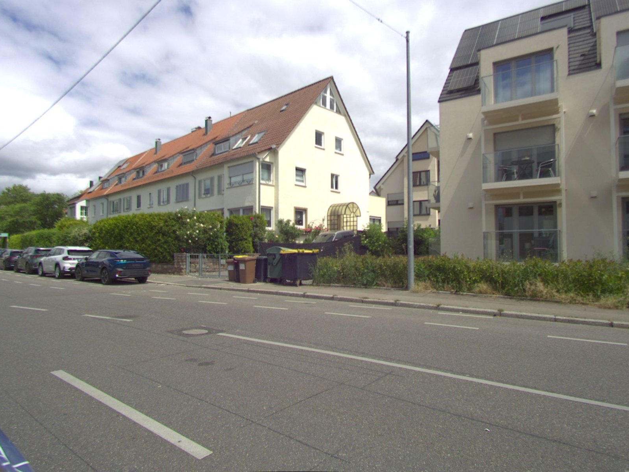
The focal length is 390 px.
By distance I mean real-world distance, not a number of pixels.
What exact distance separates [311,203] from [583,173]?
56.4ft

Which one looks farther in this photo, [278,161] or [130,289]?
[278,161]

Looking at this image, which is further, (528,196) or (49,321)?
(528,196)

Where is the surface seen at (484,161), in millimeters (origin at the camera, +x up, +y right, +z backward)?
(2734, 6358, -14975)

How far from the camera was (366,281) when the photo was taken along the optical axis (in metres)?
13.3

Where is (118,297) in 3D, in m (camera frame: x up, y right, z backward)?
(-1.91, -6.31, -12.42)

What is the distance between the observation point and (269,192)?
84.6 feet

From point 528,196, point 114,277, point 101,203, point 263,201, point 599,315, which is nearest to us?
point 599,315

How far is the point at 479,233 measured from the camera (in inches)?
619

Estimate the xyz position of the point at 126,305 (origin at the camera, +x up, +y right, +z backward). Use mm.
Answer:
(-1771, -4957, -10135)

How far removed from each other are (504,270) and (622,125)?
7.18m

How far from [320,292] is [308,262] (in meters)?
1.94

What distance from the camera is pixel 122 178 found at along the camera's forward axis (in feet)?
147

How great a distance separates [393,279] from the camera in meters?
13.1

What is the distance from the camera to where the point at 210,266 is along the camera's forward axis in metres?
20.8

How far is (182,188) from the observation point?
34.3 m

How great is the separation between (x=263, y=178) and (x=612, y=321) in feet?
68.1

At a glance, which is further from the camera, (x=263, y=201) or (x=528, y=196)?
(x=263, y=201)

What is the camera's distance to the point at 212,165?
30844 millimetres

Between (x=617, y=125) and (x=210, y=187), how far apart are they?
1009 inches

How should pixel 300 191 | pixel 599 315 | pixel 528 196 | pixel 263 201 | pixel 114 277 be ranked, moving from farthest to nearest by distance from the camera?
pixel 300 191
pixel 263 201
pixel 114 277
pixel 528 196
pixel 599 315

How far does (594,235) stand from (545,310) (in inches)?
250

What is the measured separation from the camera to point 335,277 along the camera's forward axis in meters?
14.2
